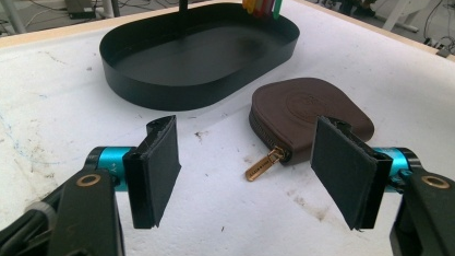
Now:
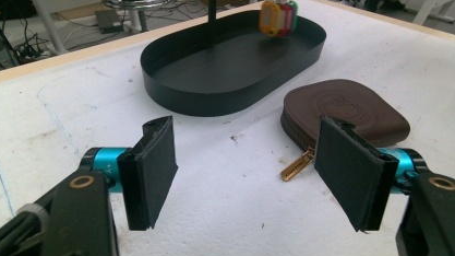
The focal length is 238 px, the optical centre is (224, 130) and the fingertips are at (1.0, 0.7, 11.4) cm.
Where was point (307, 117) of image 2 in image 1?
[275, 115]
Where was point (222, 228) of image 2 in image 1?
[178, 232]
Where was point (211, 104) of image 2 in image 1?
[175, 98]
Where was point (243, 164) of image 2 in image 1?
[207, 163]
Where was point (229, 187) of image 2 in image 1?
[190, 187]
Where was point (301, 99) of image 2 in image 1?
[270, 96]
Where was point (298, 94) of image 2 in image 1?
[267, 91]
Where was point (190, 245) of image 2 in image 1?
[141, 252]
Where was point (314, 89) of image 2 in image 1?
[284, 86]
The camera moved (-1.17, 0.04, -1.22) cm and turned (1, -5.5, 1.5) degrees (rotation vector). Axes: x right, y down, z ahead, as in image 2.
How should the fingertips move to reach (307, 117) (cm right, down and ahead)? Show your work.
Same point in image 1: (275, 115)
Lens distortion: small
With the camera's turn undone = (275, 115) rotated by (-1, 5.5, -1.5) degrees = (299, 117)
Parallax in x = 299 − 307 = -8 px, too small to triangulate
Estimated depth ≈ 21.7 cm
Right of the camera = (x − centre x) × depth ÷ focal length = (307 − 224) × 21.7 ÷ 238 = 7.6 cm
Down from the camera = (y − centre y) × depth ÷ focal length = (117 − 130) × 21.7 ÷ 238 = -1.2 cm
From the fingertips = (right, down, depth) − fingertips = (7.6, -1.2, 21.7) − (1.0, 0.7, 11.4) = (6.6, -1.9, 10.3) cm
If I closed now, would that point be between the fingertips? no
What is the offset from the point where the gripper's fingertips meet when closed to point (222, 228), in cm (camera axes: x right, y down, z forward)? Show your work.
Same point in image 1: (178, 232)
Lens distortion: small
With the camera's turn undone = (178, 232) rotated by (-1, 5.5, -1.5) degrees = (204, 236)
Parallax in x = 204 − 222 = -18 px
Pixels from centre = 204 − 224 = -20 px
Depth = (focal length × move right − pixels from centre × move ahead) ÷ parallax = (238 × (-1.17) − (-20) × (-1.22)) ÷ (-18) = (-278.46 − 24.4) ÷ (-18) = -302.86 ÷ (-18) = 16.8 cm
Right of the camera = (x − centre x) × depth ÷ focal length = (222 − 224) × 16.8 ÷ 238 = -0.1 cm
Down from the camera = (y − centre y) × depth ÷ focal length = (228 − 130) × 16.8 ÷ 238 = 6.9 cm
From the fingertips = (right, down, depth) − fingertips = (-0.1, 6.9, 16.8) − (1.0, 0.7, 11.4) = (-1.1, 6.2, 5.4) cm
If I closed now, would that point be between the fingertips? no
